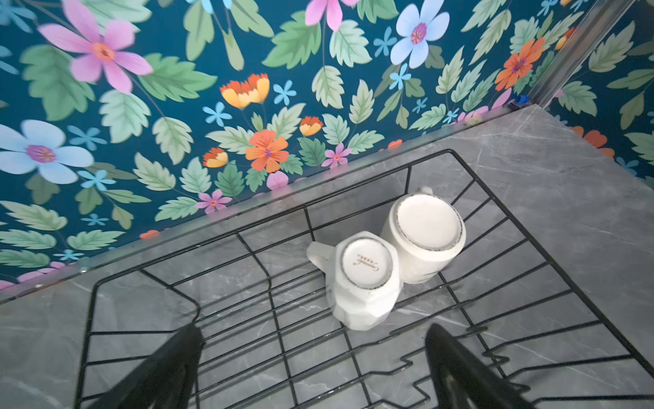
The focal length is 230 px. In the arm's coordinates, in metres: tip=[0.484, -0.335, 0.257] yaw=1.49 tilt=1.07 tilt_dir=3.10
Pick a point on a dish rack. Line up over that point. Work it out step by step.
Dish rack: pixel (282, 357)
Spot straight below the gripper: (330, 360)
Offset right in the picture ~ -0.062 m
Offset up in the picture ~ 0.004 m
Picture right, in the arm's axes = (cos(yaw), sin(yaw)) = (cos(1.49), sin(1.49)) = (0.081, 0.997)
Picture up, in the arm's axes = (-sin(yaw), cos(yaw)) = (-0.997, 0.081)
Move = offset right * picture right + offset up * picture up = -0.062 * (0.081, 0.997) + 0.004 * (-0.997, 0.081) = (-0.009, -0.061) m
Target = tip + move = (0.484, -0.335) + (-0.009, -0.061) = (0.475, -0.396) m
Length of the move = sqrt((-0.009)**2 + (-0.061)**2) = 0.062 m
Lined up before the move (within 0.02 m)? 0.062 >= 0.02, so no
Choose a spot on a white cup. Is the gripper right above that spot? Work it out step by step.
White cup: pixel (423, 226)
Spot straight below the gripper: (330, 360)
Offset right in the picture ~ 0.109 m
Offset up in the picture ~ 0.112 m
Picture right, in the arm's axes = (cos(yaw), sin(yaw)) = (cos(1.49), sin(1.49)) = (0.081, 0.997)
Picture up, in the arm's axes = (-sin(yaw), cos(yaw)) = (-0.997, 0.081)
Move = offset right * picture right + offset up * picture up = 0.109 * (0.081, 0.997) + 0.112 * (-0.997, 0.081) = (-0.103, 0.118) m
Target = tip + move = (0.484, -0.335) + (-0.103, 0.118) = (0.381, -0.217) m
Length of the move = sqrt((-0.103)**2 + 0.118**2) = 0.157 m
Lined up (within 0.02 m)? 0.157 >= 0.02, so no
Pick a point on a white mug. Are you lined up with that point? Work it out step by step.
White mug: pixel (359, 266)
Spot straight below the gripper: (330, 360)
Offset right in the picture ~ 0.031 m
Offset up in the picture ~ 0.061 m
Picture right, in the arm's axes = (cos(yaw), sin(yaw)) = (cos(1.49), sin(1.49)) = (0.081, 0.997)
Picture up, in the arm's axes = (-sin(yaw), cos(yaw)) = (-0.997, 0.081)
Move = offset right * picture right + offset up * picture up = 0.031 * (0.081, 0.997) + 0.061 * (-0.997, 0.081) = (-0.058, 0.036) m
Target = tip + move = (0.484, -0.335) + (-0.058, 0.036) = (0.426, -0.299) m
Length of the move = sqrt((-0.058)**2 + 0.036**2) = 0.068 m
Lined up (within 0.02 m)? 0.068 >= 0.02, so no
